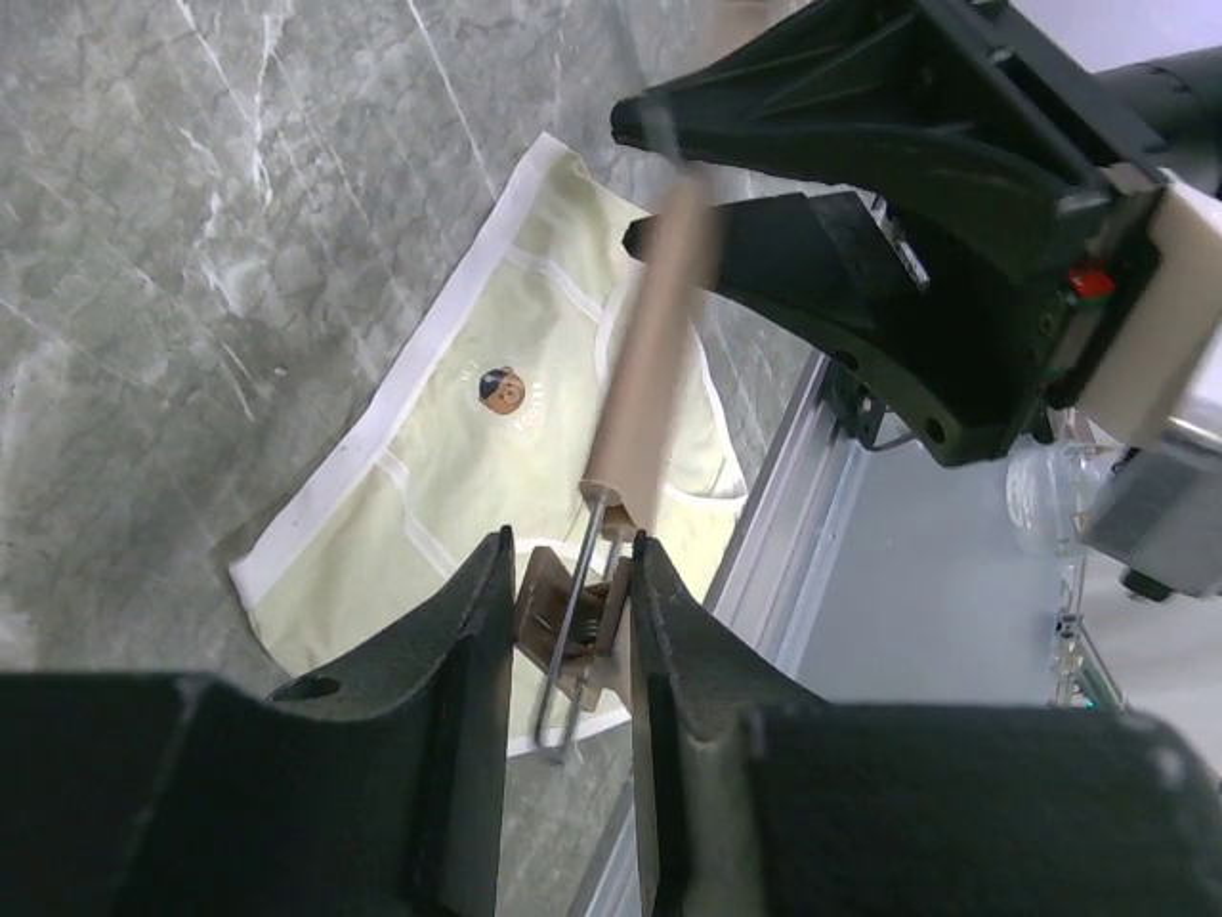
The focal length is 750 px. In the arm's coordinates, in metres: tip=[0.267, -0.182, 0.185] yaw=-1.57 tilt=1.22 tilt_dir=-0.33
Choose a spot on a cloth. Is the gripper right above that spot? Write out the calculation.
Cloth: at (468, 444)
Going straight down, the gripper lands at: (296, 582)
Gap right in the picture ~ 0.072 m
Gap up in the picture ~ 0.065 m
Picture right, in the arm's axes = (cos(yaw), sin(yaw)) = (cos(-1.57), sin(-1.57)) = (0.001, -1.000)
Picture up, in the arm's axes = (-sin(yaw), cos(yaw)) = (1.000, 0.001)
Move = gap right * picture right + gap up * picture up = 0.072 * (0.001, -1.000) + 0.065 * (1.000, 0.001) = (0.065, -0.072) m
Goal = tip + move = (0.267, -0.182) + (0.065, -0.072) = (0.332, -0.254) m
Length of the move = sqrt(0.065**2 + (-0.072)**2) = 0.097 m
Lined up (within 0.02 m)? 0.097 >= 0.02, so no
